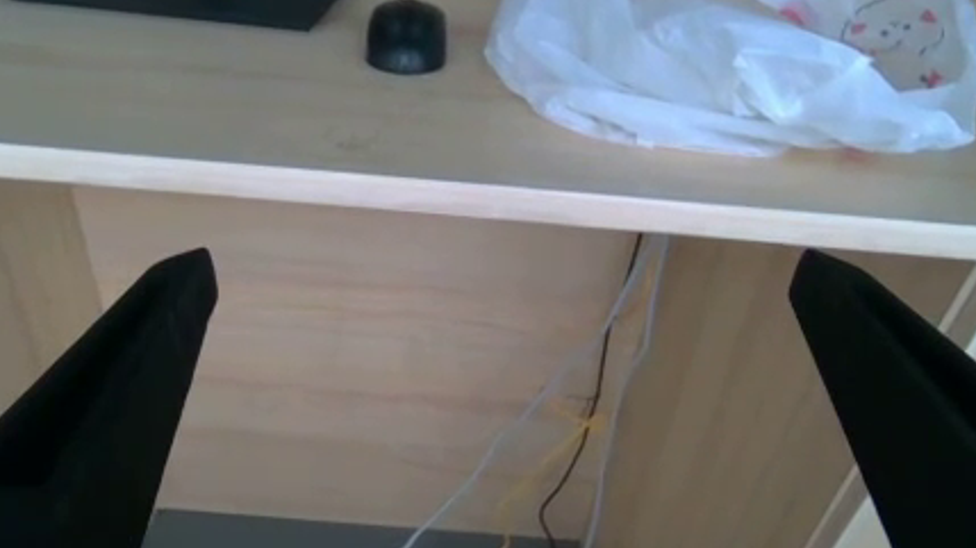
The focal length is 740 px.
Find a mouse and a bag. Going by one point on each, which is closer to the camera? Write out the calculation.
Mouse: at (401, 46), depth: about 43.4 cm
Bag: at (699, 30), depth: about 33.3 cm
Comparison: 33.3 < 43.4
Closer to the camera: bag
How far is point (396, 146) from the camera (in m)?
0.367
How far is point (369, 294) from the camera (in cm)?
92.1
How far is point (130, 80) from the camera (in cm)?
39.9
